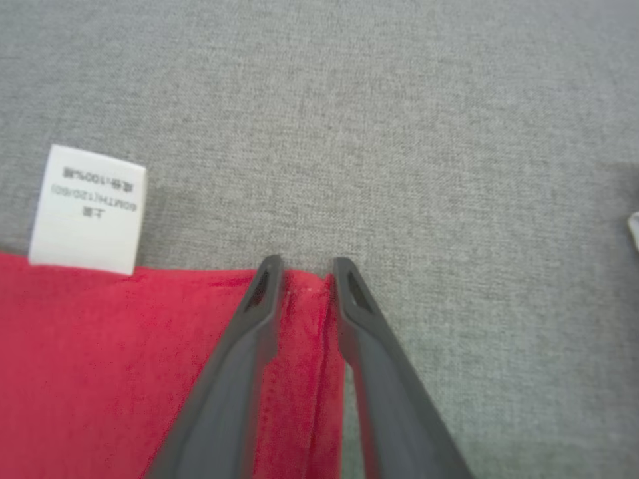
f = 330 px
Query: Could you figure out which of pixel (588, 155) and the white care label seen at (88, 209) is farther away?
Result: pixel (588, 155)
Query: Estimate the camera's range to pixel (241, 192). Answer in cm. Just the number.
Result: 11
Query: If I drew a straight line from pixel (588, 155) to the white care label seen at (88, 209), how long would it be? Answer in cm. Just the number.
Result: 17
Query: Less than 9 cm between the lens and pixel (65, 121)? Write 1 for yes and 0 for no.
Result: 0
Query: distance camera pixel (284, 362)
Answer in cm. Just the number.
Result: 9
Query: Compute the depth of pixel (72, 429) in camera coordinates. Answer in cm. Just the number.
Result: 8
